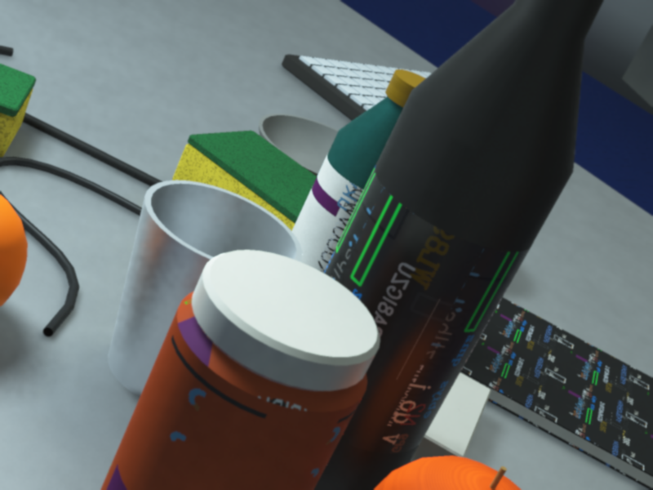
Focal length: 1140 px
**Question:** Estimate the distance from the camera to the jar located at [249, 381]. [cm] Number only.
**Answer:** 38.4

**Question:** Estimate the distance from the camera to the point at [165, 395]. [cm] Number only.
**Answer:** 40.2

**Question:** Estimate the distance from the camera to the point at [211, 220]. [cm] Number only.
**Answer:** 56.6

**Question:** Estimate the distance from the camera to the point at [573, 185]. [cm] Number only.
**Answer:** 115.4

